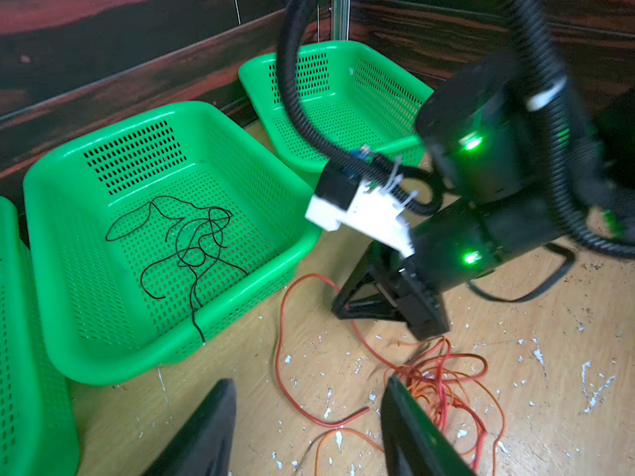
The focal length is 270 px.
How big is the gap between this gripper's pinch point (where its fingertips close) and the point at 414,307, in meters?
0.15

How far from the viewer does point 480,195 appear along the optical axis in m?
0.17

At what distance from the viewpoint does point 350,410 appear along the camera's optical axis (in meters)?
0.26

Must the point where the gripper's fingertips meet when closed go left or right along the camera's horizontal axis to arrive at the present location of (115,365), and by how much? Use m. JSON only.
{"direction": "left", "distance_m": 0.145}

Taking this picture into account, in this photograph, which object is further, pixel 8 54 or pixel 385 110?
pixel 385 110

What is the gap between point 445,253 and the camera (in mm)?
204

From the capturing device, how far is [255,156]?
35.0 centimetres

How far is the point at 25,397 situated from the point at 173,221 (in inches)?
10.12

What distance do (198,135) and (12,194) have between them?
26.6 cm

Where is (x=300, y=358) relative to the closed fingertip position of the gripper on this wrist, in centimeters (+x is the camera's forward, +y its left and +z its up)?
(19.3, 1.4, -7.0)

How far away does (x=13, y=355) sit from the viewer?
0.20m

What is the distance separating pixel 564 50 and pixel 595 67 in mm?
52

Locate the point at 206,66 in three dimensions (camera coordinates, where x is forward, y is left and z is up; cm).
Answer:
(47.8, 20.1, 29.0)

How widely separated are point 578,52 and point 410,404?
2.037 ft

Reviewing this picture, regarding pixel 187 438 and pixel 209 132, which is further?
pixel 209 132

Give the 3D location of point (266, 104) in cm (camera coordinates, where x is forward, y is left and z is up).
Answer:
(57.6, 11.1, 27.0)

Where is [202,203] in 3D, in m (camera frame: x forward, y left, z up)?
(0.422, 0.185, 0.051)

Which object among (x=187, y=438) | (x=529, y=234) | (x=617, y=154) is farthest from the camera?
(x=529, y=234)

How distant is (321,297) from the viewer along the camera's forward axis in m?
0.33

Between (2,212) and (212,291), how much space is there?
254 millimetres

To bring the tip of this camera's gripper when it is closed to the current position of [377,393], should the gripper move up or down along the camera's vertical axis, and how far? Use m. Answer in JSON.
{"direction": "down", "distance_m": 0.092}

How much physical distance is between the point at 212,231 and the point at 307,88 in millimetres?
394

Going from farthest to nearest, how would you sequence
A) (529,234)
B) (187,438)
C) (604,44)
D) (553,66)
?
(604,44) > (529,234) > (553,66) > (187,438)

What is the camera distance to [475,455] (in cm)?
23.6

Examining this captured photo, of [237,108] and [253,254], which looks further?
[237,108]

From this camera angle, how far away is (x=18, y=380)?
18.5 centimetres

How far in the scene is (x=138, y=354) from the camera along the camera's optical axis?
195 millimetres
